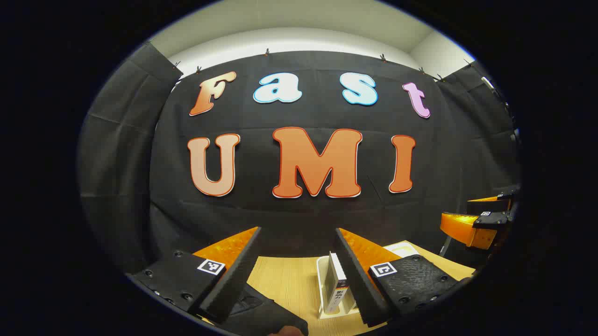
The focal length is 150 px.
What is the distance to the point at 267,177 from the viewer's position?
0.60m

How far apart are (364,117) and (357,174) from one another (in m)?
0.29

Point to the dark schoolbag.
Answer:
(261,312)

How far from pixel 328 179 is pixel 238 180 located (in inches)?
14.98

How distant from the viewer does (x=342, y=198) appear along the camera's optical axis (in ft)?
1.97

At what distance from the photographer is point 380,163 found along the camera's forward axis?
58.6 centimetres

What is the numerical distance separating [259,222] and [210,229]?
0.30m

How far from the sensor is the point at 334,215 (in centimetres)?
61.1

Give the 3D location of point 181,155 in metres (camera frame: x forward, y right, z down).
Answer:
(0.620, -0.624, -0.092)

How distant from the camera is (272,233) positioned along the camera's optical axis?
2.050 feet

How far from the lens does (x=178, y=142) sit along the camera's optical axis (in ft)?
2.02

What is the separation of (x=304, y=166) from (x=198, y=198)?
0.56 meters

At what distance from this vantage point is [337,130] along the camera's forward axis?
23.04 inches

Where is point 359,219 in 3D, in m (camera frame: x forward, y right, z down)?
(0.610, 0.279, 0.250)

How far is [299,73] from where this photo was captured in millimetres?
608
